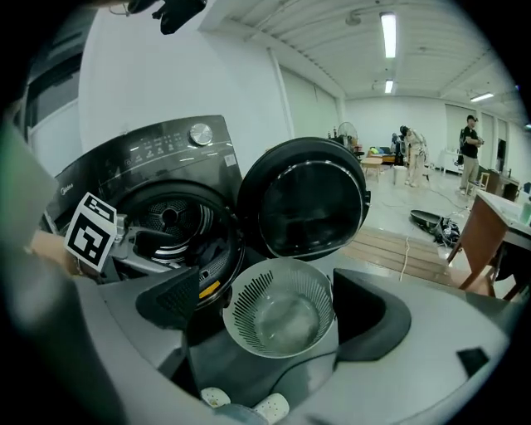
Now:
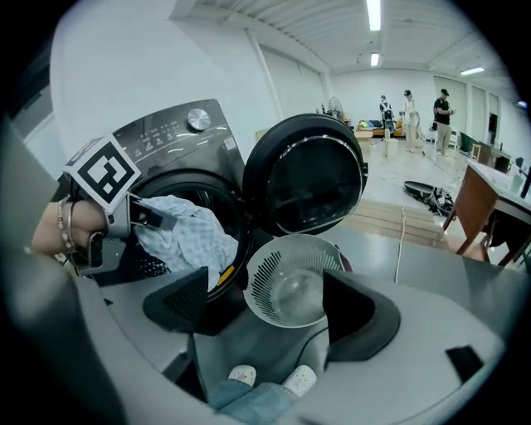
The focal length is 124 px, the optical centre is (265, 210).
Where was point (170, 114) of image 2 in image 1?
[176, 126]
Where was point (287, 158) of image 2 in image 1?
[285, 180]
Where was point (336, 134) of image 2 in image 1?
[338, 161]
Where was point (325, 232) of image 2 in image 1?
[319, 260]
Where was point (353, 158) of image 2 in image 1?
[354, 186]
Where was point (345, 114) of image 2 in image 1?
[357, 139]
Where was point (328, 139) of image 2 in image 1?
[329, 164]
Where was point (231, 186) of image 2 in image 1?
[227, 202]
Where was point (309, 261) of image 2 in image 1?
[299, 288]
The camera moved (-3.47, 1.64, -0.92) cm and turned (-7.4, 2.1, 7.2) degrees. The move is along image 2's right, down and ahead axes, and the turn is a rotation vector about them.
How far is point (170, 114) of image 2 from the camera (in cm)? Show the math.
Same point in image 1: (176, 126)
Lens distortion: too large to triangulate
Estimated depth ≈ 21.4 cm
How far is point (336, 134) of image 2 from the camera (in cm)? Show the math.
Same point in image 1: (338, 161)
Lens distortion: too large to triangulate
Estimated depth ≈ 30.2 cm
